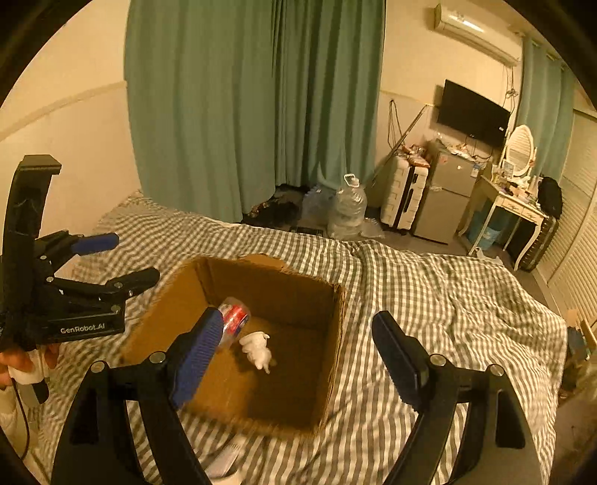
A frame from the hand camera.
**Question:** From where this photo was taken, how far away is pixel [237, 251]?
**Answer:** 0.60 m

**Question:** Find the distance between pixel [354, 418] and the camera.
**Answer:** 0.30 m

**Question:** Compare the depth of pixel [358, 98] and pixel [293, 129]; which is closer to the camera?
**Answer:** pixel [358, 98]

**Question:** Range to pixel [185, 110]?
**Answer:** 0.91 m

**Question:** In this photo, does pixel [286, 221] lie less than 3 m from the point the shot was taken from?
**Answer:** yes

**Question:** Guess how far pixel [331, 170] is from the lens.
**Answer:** 2.02 m

